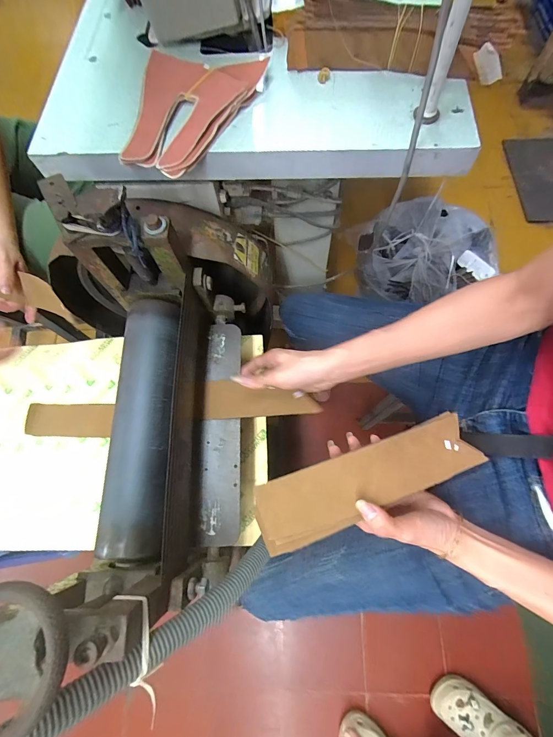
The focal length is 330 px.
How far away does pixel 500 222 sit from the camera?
53.52 inches

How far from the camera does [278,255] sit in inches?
28.27

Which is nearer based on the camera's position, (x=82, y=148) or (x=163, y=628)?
(x=163, y=628)

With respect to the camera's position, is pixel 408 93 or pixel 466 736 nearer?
pixel 408 93

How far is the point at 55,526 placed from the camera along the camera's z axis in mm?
504

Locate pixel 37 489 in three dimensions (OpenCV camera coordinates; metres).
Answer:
(-0.383, 0.195, 0.532)

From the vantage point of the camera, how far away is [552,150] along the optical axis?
132.8 cm

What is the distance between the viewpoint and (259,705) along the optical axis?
816mm

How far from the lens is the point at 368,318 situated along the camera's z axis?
53.7cm

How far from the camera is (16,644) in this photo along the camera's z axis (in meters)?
0.21

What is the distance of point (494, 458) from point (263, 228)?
0.54m

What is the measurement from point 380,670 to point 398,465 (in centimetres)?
85.4

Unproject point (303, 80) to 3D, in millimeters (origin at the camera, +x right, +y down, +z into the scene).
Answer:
(35, -369, 424)

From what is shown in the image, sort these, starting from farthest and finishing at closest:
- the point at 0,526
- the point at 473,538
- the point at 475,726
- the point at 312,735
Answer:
1. the point at 312,735
2. the point at 475,726
3. the point at 0,526
4. the point at 473,538

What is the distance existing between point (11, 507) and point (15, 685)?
428 millimetres

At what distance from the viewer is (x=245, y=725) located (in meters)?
0.81

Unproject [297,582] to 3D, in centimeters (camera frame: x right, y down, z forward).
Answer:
(2.8, 29.4, 45.5)

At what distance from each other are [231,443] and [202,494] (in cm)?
7.3

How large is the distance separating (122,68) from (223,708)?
130.4cm

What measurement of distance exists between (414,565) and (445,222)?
93.4 centimetres

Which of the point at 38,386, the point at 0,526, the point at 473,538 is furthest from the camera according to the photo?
the point at 38,386

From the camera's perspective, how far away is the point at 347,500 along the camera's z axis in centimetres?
32.2

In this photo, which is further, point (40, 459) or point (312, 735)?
point (312, 735)
